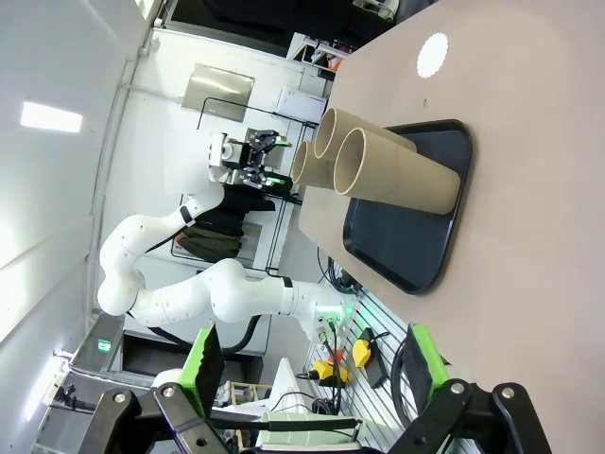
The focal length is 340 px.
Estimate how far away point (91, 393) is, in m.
3.094
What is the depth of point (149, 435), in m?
0.100
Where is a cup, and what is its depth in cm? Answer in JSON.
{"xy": [376, 169], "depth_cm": 38.2}
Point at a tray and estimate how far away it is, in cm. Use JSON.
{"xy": [406, 251], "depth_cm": 53.2}
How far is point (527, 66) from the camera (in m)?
0.327
